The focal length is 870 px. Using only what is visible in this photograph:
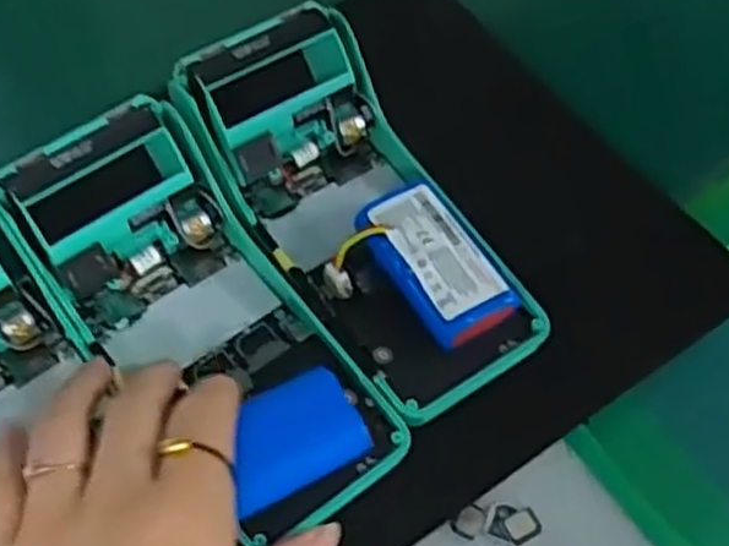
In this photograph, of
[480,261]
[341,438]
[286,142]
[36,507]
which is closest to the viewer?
[36,507]

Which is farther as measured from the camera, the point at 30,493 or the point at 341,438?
the point at 341,438

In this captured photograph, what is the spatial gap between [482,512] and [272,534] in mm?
91

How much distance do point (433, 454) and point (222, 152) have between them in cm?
14.5

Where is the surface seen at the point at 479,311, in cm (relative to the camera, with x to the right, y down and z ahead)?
(4.3, 1.5, 32.5)

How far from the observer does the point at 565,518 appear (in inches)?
13.25

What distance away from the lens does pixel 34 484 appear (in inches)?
10.12

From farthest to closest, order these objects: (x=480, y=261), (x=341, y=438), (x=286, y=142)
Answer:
(x=286, y=142)
(x=480, y=261)
(x=341, y=438)

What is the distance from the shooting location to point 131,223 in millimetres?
328

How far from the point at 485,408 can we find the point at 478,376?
1.3 cm

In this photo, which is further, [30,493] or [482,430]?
[482,430]

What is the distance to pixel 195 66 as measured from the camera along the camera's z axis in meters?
0.342

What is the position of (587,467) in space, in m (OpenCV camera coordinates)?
(0.091, 0.080, 0.350)

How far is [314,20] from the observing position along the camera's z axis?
14.05 inches

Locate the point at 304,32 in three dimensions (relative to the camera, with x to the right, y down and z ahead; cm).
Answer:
(-2.4, -9.6, 35.6)

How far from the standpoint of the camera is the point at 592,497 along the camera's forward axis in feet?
1.123

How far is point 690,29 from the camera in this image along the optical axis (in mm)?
768

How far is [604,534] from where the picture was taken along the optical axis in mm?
334

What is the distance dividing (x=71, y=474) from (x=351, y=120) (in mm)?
188

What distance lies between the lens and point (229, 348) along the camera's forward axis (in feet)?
1.108

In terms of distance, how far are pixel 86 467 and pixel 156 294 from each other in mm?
106

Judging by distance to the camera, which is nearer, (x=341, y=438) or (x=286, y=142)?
(x=341, y=438)

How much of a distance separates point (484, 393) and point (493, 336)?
0.023 metres
